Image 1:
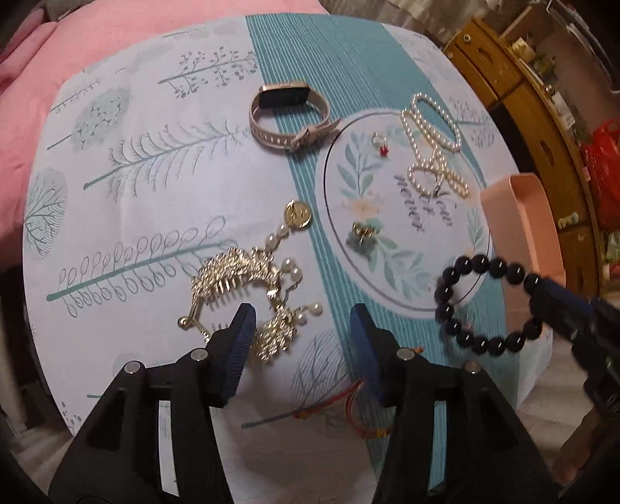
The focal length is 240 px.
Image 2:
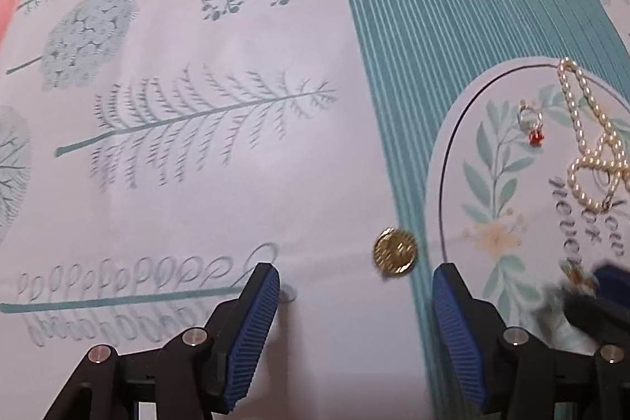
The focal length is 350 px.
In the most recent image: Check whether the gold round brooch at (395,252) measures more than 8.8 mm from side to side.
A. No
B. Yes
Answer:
B.
